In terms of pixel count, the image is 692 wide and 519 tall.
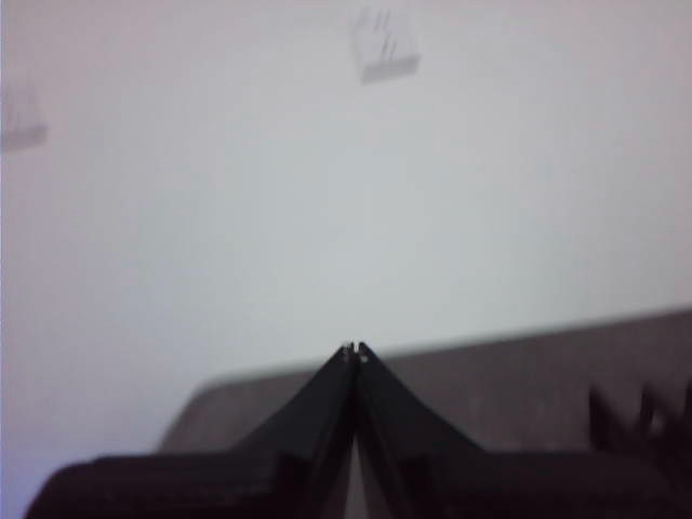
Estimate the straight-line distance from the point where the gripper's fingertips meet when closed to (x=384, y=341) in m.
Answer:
0.70

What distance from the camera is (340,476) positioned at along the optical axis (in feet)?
0.35

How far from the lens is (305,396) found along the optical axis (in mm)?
99

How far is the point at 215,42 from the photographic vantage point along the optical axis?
28.80 inches

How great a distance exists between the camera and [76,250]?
0.78 metres

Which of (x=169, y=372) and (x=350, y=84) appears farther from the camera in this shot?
(x=169, y=372)

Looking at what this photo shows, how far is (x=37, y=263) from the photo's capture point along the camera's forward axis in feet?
2.57

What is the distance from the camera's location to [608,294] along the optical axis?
0.82 meters

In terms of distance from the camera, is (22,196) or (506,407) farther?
(22,196)

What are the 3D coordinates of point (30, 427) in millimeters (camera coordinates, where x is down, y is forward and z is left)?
(282, 830, 545)

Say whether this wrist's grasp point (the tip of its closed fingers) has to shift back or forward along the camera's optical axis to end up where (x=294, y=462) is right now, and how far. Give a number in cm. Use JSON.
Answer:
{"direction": "back", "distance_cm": 6.7}

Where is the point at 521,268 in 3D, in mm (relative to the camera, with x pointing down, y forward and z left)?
(14, 802, -273)

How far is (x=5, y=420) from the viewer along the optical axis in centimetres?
82.6

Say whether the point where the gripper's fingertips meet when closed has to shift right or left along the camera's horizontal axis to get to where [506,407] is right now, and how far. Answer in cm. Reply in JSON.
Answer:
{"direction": "right", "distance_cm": 19.5}

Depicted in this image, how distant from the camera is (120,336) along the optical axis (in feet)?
2.65

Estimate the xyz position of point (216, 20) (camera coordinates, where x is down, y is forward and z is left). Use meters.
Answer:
(-0.354, 0.726, 0.202)

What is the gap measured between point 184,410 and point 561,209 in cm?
67.0

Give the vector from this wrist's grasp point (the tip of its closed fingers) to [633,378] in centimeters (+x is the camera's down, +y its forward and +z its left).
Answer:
(12.7, 50.8, -36.2)

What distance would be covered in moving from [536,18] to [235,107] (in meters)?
0.47

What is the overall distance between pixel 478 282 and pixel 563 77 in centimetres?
33.6

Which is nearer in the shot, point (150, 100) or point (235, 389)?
point (150, 100)

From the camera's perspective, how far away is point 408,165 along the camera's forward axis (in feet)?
2.51

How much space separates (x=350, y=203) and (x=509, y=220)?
0.26 meters

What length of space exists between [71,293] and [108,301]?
5.9cm

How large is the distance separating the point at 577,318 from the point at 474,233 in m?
0.23
